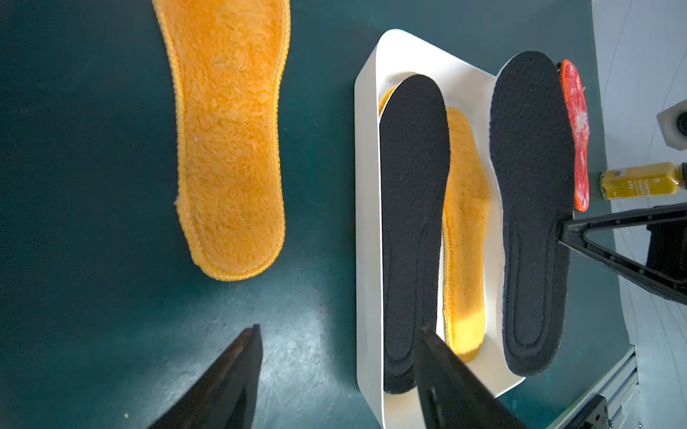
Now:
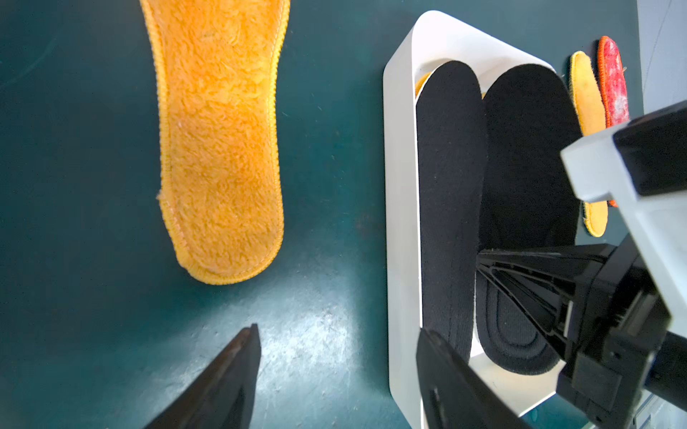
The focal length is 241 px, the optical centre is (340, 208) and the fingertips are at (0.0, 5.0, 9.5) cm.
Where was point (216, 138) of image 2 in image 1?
[227, 150]
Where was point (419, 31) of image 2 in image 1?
[383, 47]
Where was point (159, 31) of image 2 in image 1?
[179, 59]
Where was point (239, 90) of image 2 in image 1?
[247, 109]
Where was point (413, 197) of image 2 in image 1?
[377, 197]
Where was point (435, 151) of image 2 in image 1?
[401, 155]
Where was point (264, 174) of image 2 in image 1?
[268, 183]
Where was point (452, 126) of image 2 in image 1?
[417, 132]
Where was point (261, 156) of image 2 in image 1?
[266, 167]
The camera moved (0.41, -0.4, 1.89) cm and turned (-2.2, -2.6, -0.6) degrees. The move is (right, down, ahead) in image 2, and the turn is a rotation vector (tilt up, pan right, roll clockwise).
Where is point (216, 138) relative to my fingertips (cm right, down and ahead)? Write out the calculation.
Same point in image 1: (227, 150)
Lens distortion: small
With the camera's turn undone = (227, 150) rotated by (2.2, 2.6, 0.6) degrees = (240, 140)
Disparity in x = 240 - 216 = 24 px
Pixels from centre = 240 - 340 = -100 px
Depth = (focal length · move right - pixels from centre · move ahead) / disparity = (241 · 0.41 - (-100) · 1.89) / 24 = (98.81 - (-189)) / 24 = 287.81 / 24 = 12.0 cm
Right of the camera ≈ -6.2 cm
Down from the camera ≈ -3.3 cm
From the fingertips = (right, down, depth) - fingertips = (-6.2, -3.3, 12.0) - (0.0, 5.0, 9.5) = (-6.2, -8.3, 2.5) cm
If I closed now, would that point be between the fingertips? no
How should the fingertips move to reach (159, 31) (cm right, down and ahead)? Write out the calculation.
Same point in image 1: (179, 59)
Lens distortion: small
With the camera's turn undone = (179, 59) rotated by (2.2, 2.6, 0.6) degrees = (192, 49)
Disparity in x = 192 - 159 = 33 px
Pixels from centre = 192 - 340 = -148 px
Depth = (focal length · move right - pixels from centre · move ahead) / disparity = (241 · 0.41 - (-148) · 1.89) / 33 = (98.81 - (-279.72)) / 33 = 378.53 / 33 = 11.5 cm
Right of the camera ≈ -8.7 cm
Down from the camera ≈ -8.0 cm
From the fingertips = (right, down, depth) - fingertips = (-8.7, -8.0, 11.5) - (0.0, 5.0, 9.5) = (-8.7, -13.0, 2.0) cm
If I closed now, would that point be between the fingertips? no
